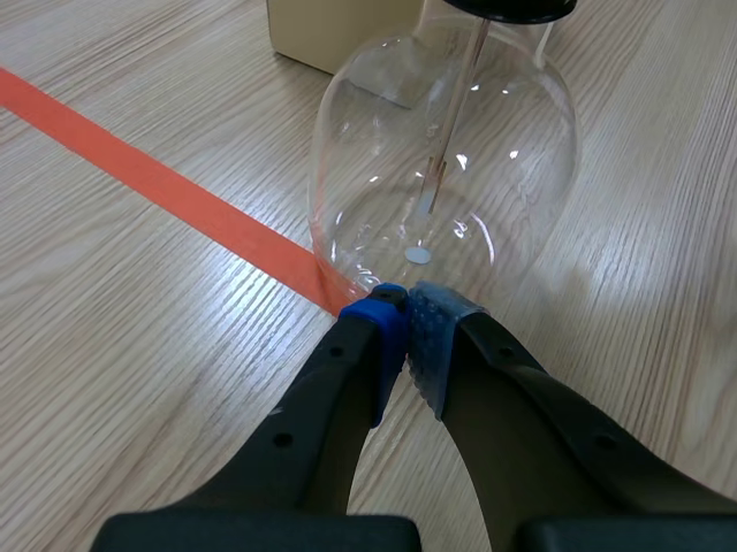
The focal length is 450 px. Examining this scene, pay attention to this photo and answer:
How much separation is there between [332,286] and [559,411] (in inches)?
5.24

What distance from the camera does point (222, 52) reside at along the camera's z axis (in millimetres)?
272

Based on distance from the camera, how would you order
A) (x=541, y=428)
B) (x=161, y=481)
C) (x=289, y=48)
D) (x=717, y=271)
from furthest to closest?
(x=289, y=48)
(x=717, y=271)
(x=161, y=481)
(x=541, y=428)

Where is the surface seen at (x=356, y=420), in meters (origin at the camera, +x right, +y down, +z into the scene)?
(-0.003, 0.027, 0.089)

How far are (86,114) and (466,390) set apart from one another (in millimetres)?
247

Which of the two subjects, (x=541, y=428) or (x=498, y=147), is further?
(x=498, y=147)

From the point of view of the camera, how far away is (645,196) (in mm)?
241

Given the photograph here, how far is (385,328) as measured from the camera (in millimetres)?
104

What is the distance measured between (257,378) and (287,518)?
0.132 m

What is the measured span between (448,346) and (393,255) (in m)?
0.106

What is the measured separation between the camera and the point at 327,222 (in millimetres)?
209

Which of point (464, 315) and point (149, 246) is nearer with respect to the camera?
point (464, 315)

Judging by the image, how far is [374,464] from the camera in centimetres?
15.9

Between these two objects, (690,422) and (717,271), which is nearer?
(690,422)

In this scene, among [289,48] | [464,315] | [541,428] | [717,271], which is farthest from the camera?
[289,48]

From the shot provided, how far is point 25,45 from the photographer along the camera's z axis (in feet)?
0.853

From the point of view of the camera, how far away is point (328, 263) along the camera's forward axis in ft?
0.633

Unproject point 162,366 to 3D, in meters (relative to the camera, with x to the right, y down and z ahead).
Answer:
(-0.079, 0.031, 0.170)

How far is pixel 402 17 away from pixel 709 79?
0.752 feet

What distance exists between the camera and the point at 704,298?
20.8 centimetres

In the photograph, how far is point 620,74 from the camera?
29.9 cm

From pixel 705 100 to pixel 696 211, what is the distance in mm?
107

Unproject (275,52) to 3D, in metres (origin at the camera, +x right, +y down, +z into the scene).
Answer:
(-0.059, -0.144, 0.277)
